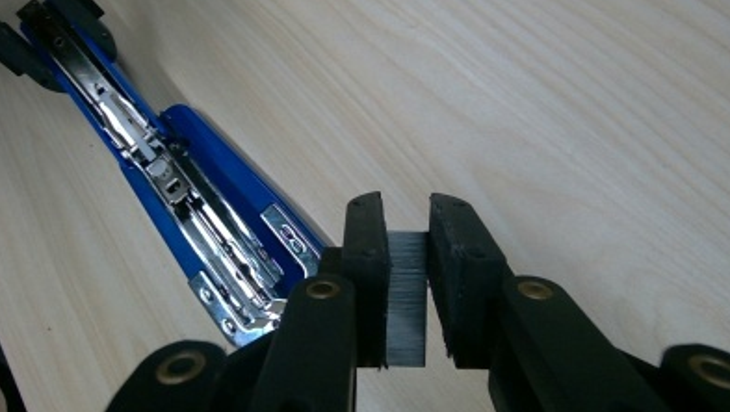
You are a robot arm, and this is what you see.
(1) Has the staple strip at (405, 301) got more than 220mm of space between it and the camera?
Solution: No.
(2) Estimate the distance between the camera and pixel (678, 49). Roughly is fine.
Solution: 174mm.
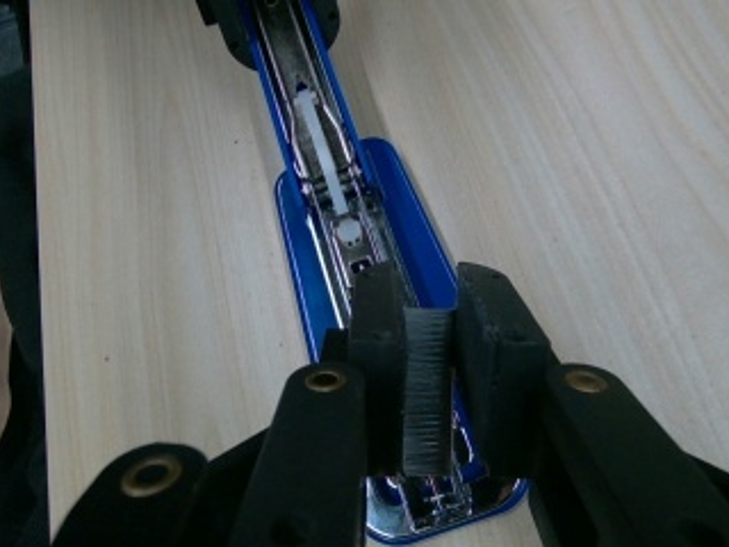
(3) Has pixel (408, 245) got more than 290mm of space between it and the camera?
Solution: No.
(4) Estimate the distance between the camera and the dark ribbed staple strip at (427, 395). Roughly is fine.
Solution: 96mm.
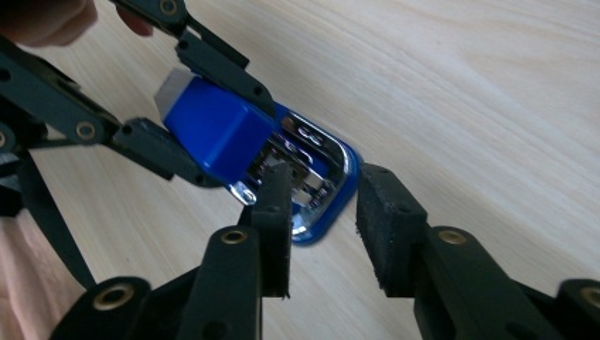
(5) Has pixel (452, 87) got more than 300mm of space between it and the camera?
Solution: No.
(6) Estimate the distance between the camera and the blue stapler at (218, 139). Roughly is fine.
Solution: 96mm.
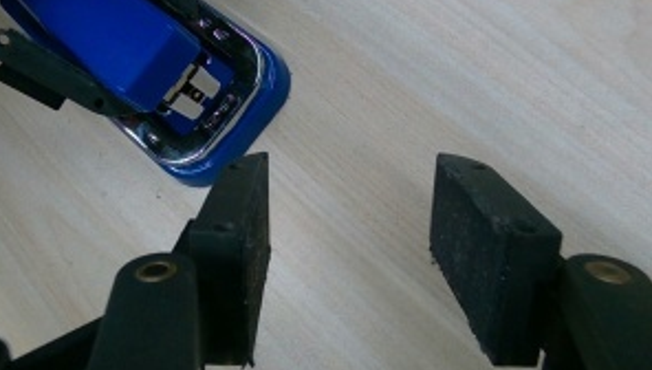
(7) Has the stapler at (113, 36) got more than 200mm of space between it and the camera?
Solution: No.
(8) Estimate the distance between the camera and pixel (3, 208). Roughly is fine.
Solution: 191mm.
